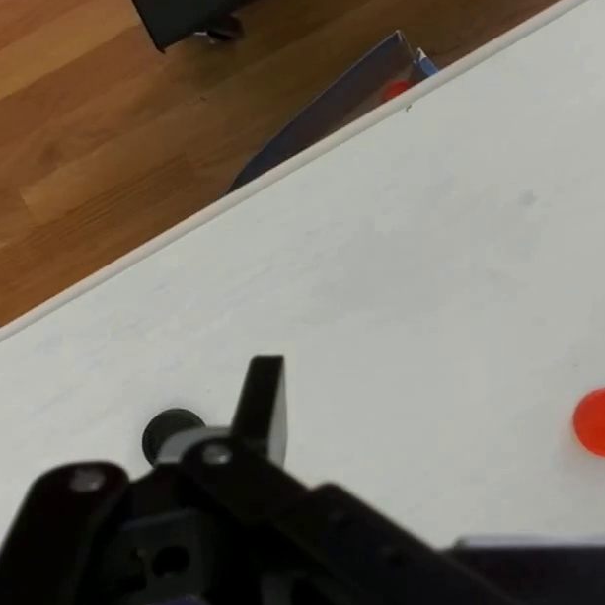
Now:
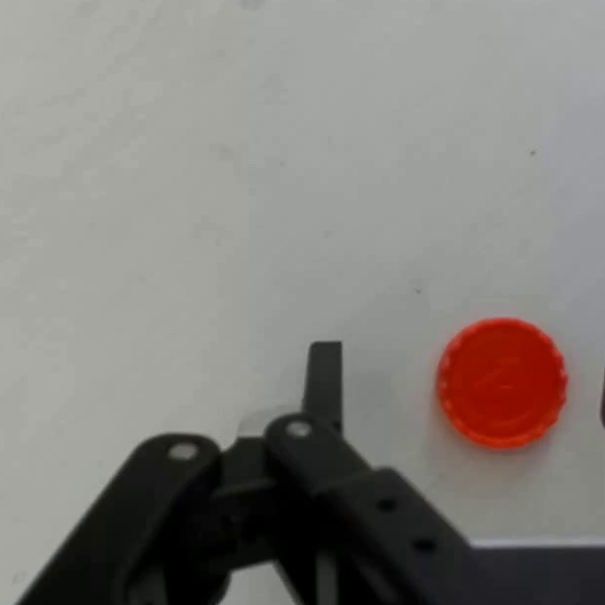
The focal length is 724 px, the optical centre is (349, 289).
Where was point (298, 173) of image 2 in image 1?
[528, 294]
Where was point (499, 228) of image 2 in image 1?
out of view
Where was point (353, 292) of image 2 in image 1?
[542, 359]
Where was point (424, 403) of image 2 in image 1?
[563, 429]
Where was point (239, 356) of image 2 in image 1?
[476, 379]
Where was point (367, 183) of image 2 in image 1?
[562, 305]
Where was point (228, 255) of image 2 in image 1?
[483, 328]
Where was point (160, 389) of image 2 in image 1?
[434, 386]
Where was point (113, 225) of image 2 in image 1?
[429, 302]
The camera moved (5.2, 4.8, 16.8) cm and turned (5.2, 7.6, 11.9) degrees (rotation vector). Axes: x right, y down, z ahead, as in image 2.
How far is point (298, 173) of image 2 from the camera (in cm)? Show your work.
In image 1: (528, 294)
Lens distortion: small
With the camera's turn undone = (528, 294) rotated by (-5.2, -7.6, -11.9) degrees = (434, 332)
Disparity in y = 332 - 173 = 159 px
Pixels from centre = 332 - 289 = 43 px
Depth = (focal length * move down - pixels from centre * move ahead) / disparity = (724 * 4.8 - 43 * 16.8) / 159 = (3475.2 - 722.4) / 159 = 2752.8 / 159 = 17.3 cm
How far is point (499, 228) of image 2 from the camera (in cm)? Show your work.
In image 1: out of view, so can't triangulate
Depth ~ 18.0 cm
